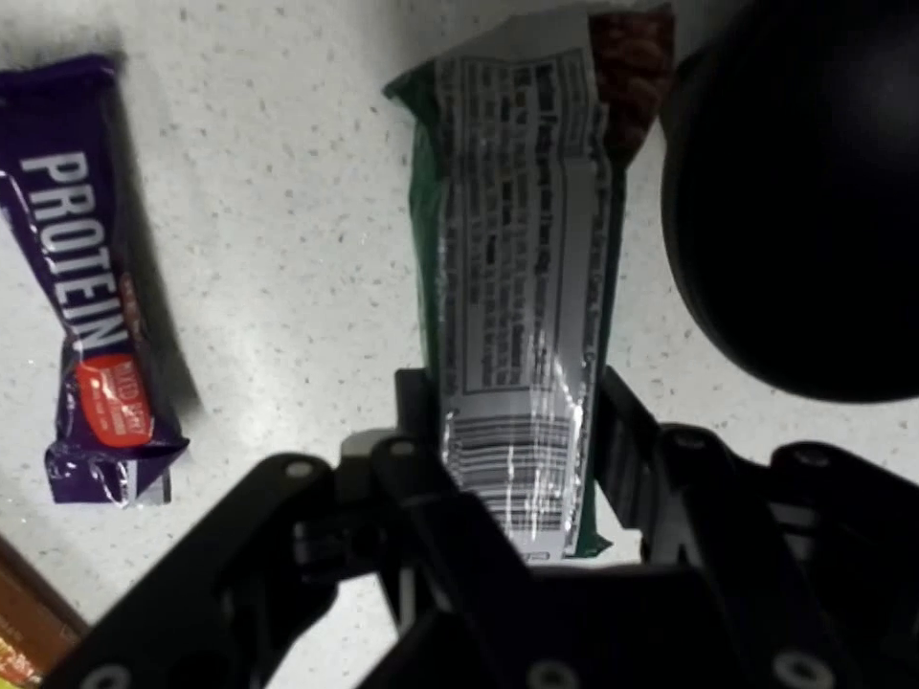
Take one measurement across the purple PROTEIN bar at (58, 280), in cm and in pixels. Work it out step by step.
Physical size: about 14.0 cm
Edges: (17, 71), (101, 501)
Size in pixels = sqrt((101 - 17)^2 + (501 - 71)^2) = 438 px
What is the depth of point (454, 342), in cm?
14.4
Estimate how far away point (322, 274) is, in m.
0.236
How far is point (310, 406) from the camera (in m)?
0.257
